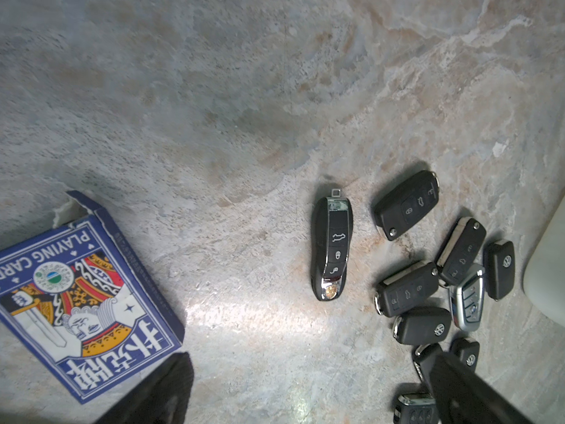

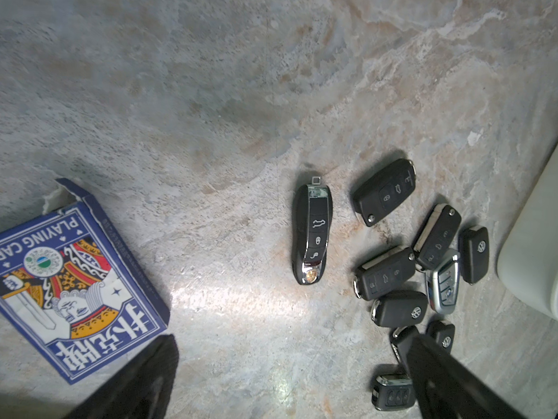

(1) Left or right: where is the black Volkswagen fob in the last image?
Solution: Right
